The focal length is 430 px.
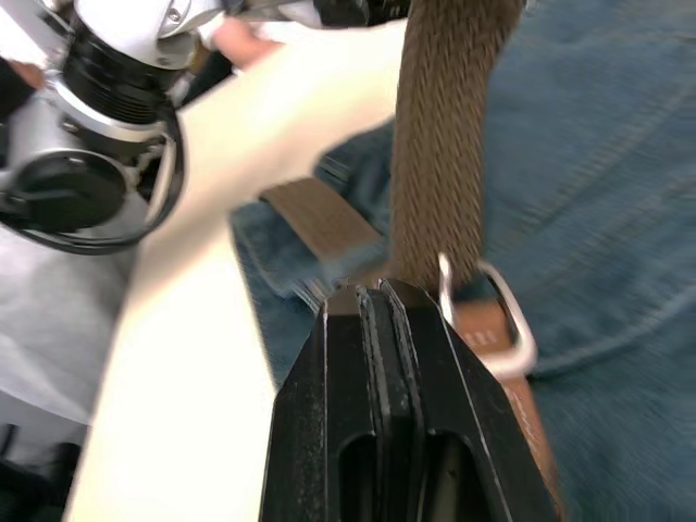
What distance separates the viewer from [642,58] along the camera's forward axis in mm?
234

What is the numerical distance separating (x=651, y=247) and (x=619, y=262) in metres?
0.012

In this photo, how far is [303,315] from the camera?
22.1cm

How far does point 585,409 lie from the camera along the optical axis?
0.423 feet

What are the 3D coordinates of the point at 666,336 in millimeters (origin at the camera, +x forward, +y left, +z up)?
(132, -99, -24)

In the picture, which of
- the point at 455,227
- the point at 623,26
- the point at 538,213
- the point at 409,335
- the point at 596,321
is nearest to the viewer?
the point at 409,335

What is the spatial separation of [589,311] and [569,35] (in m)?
0.212

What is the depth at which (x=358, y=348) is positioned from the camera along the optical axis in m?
0.066

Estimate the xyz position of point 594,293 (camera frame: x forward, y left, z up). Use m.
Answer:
(0.151, -0.088, -0.012)

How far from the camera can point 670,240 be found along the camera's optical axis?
0.148 m

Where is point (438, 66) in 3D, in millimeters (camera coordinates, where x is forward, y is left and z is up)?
(94, -20, 42)

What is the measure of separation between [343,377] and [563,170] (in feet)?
0.632

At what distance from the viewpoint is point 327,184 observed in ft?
0.877

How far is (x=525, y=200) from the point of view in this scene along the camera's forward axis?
20.4 centimetres

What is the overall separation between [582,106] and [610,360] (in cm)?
16.4

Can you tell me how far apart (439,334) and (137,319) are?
31.9 cm

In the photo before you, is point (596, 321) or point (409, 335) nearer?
point (409, 335)

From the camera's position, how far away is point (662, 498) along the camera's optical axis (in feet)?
0.358

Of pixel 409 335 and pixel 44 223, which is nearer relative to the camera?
pixel 409 335

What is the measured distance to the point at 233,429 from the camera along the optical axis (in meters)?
0.214

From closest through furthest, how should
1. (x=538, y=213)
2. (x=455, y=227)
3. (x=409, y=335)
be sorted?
(x=409, y=335) → (x=455, y=227) → (x=538, y=213)

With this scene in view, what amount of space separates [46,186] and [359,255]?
186 millimetres

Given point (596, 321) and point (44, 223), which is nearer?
point (596, 321)
